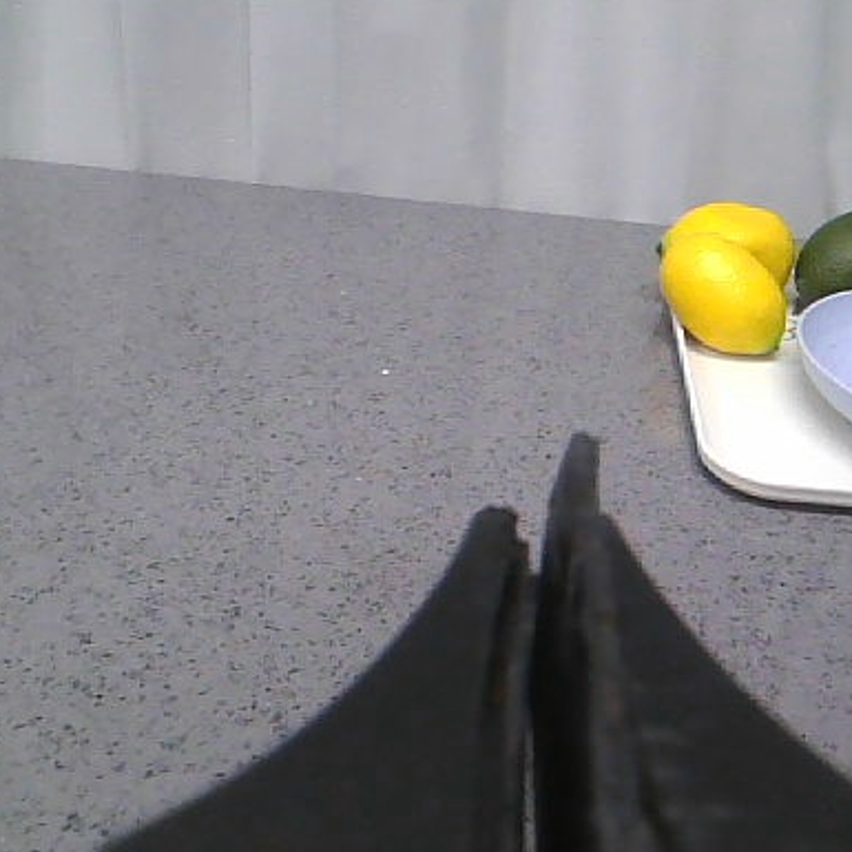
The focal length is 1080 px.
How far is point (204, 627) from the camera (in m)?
0.385
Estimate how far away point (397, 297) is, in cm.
65.2
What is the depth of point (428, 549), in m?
0.436
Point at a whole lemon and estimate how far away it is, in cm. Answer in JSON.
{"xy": [726, 302], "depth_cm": 59.7}
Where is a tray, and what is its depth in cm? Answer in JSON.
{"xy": [771, 437], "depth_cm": 54.1}
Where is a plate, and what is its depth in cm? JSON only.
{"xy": [850, 326], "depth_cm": 62.6}
